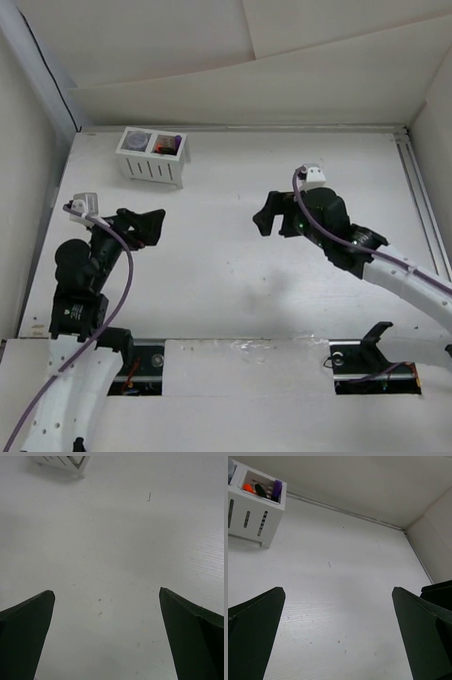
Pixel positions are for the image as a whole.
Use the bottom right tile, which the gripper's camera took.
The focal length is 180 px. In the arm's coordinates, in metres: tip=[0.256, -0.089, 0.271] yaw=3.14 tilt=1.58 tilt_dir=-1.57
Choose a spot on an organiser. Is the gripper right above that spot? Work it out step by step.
Organiser: at (236, 509)
Going straight down, the gripper lands at: (264, 660)
Offset right in the picture ≈ -0.138 m
Offset up in the picture ≈ 0.241 m
Picture right, in the arm's axes = (cos(yaw), sin(yaw)) = (cos(3.14), sin(3.14)) = (-1.000, 0.002)
Picture up, in the arm's axes = (-sin(yaw), cos(yaw)) = (-0.002, -1.000)
Move = offset right · picture right + offset up · picture up = -0.138 · (-1.000, 0.002) + 0.241 · (-0.002, -1.000) = (0.138, -0.241) m
Target = tip + move = (0.256, -0.089) + (0.138, -0.241) = (0.394, -0.330) m
Length of the move = √(0.138² + (-0.241)²) = 0.278 m
Lined up (within 0.02 m)? 0.278 ≥ 0.02, so no
